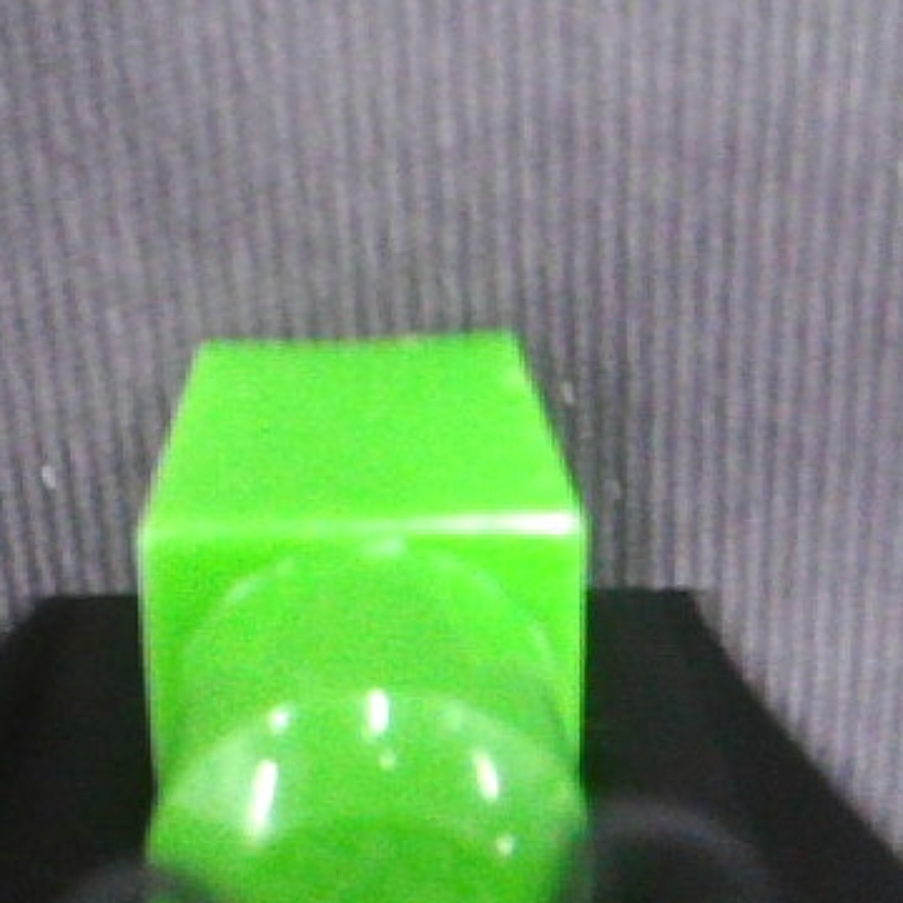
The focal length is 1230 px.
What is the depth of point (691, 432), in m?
0.125
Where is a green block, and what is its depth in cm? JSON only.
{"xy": [362, 528], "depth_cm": 8.3}
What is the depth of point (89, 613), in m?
0.103
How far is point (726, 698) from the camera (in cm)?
8.9
